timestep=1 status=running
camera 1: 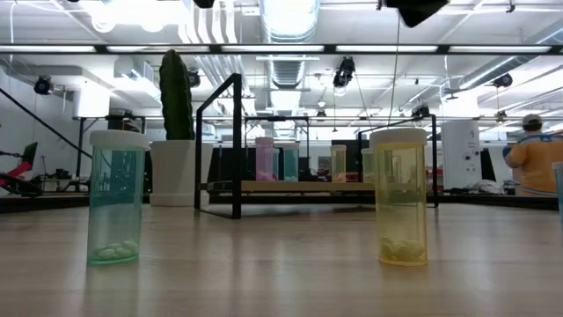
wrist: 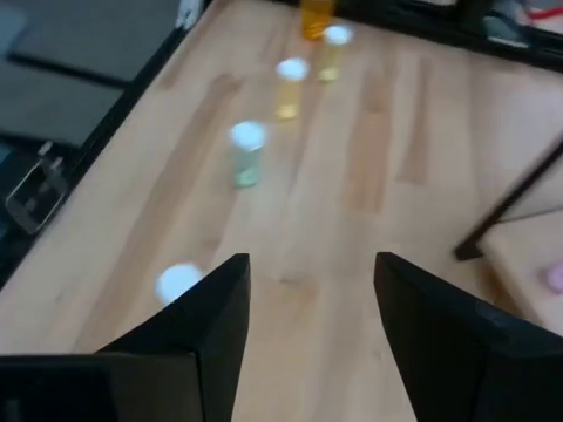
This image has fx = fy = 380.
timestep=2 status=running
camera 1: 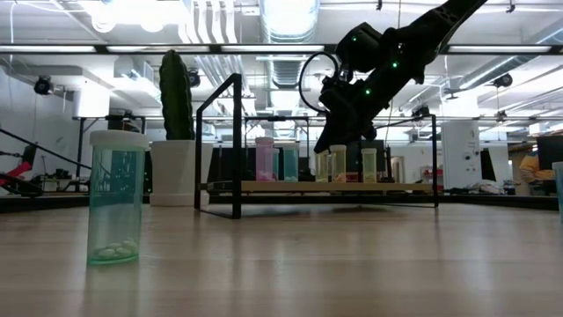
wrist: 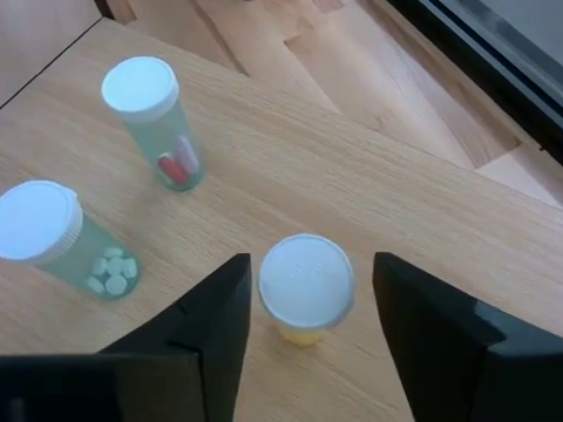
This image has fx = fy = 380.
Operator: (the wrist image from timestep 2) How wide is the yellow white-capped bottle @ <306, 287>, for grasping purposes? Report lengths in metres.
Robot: 0.026 m
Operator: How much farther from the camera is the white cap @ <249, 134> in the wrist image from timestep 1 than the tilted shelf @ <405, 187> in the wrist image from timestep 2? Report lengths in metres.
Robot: 0.129 m
